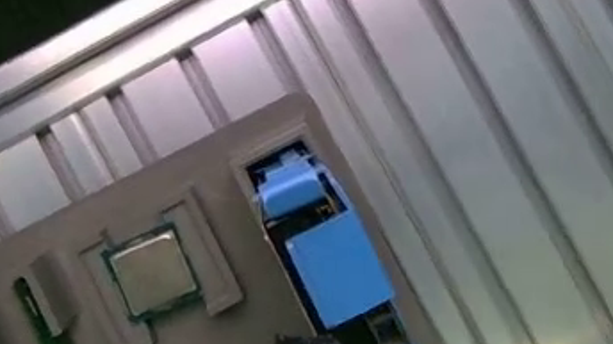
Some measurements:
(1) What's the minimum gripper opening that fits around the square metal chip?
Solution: 33 mm
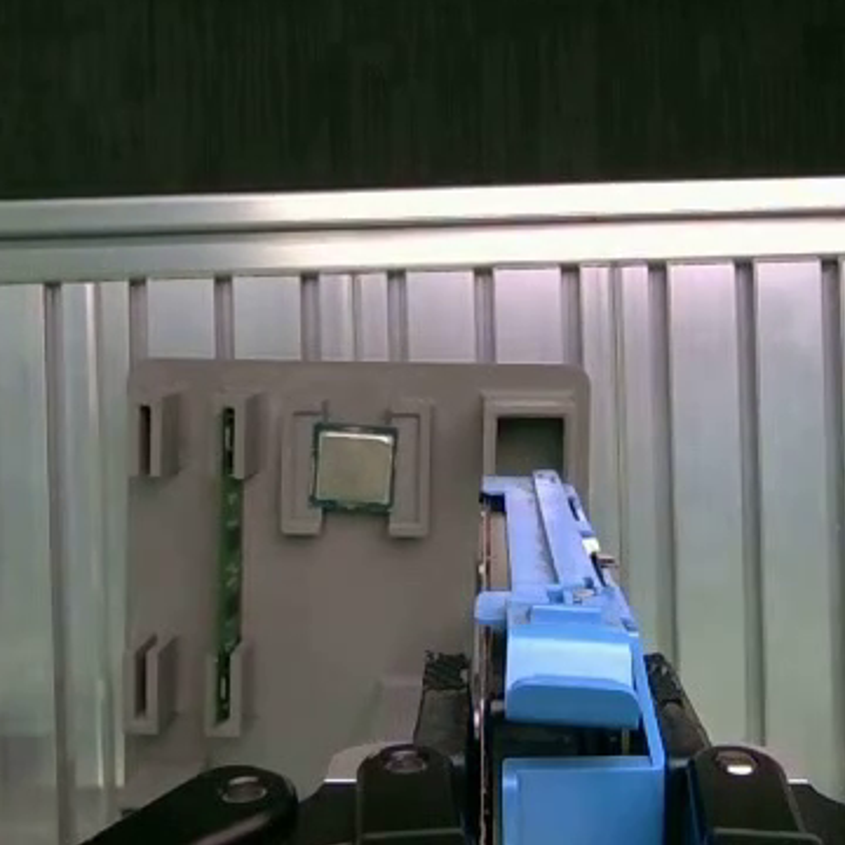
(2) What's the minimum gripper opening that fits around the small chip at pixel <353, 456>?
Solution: 34 mm
